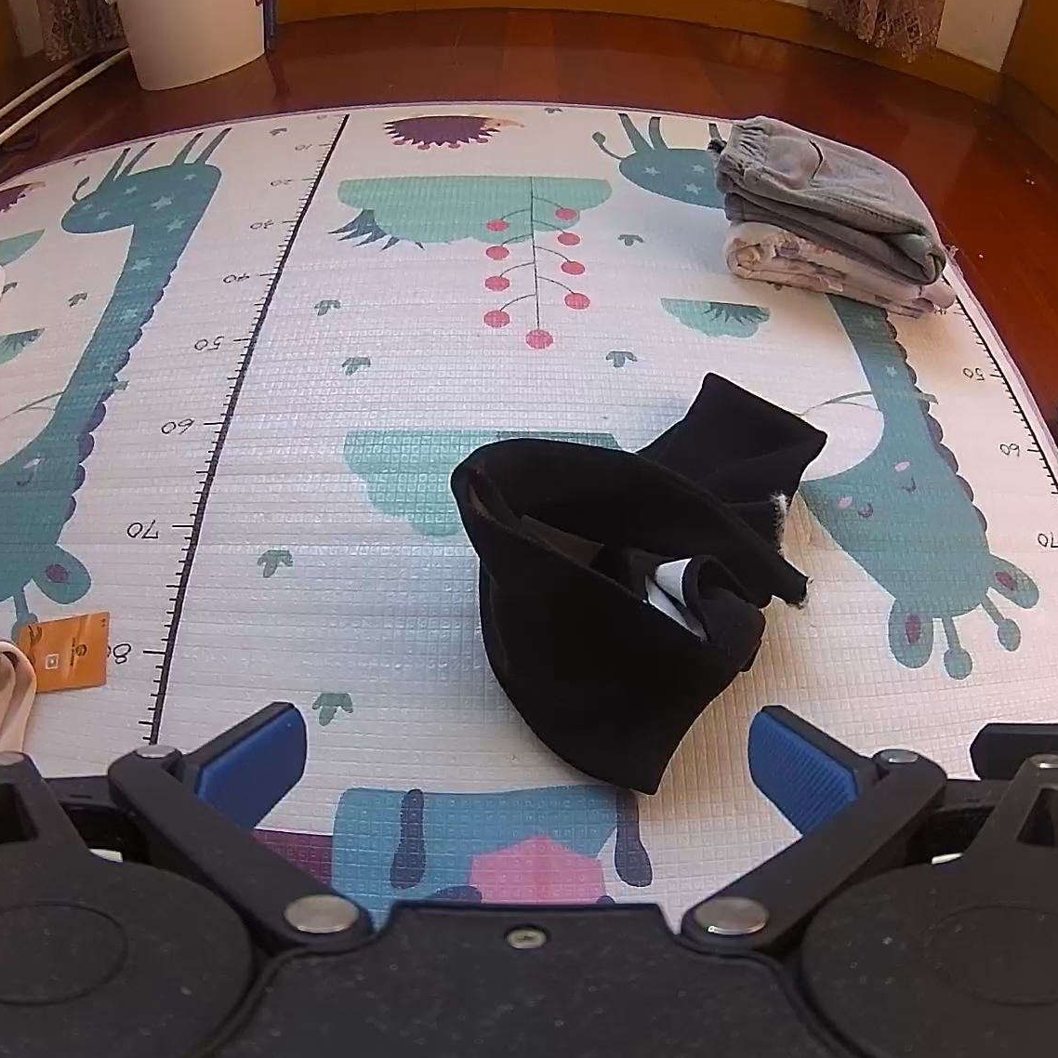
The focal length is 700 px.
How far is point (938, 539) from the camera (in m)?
0.500
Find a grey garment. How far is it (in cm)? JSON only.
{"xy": [821, 189], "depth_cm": 57.6}
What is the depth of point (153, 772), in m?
0.084
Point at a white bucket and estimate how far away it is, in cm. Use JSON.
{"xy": [191, 16], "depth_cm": 89.7}
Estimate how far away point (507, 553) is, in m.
0.373
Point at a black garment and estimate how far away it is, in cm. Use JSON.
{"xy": [573, 528], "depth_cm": 47.2}
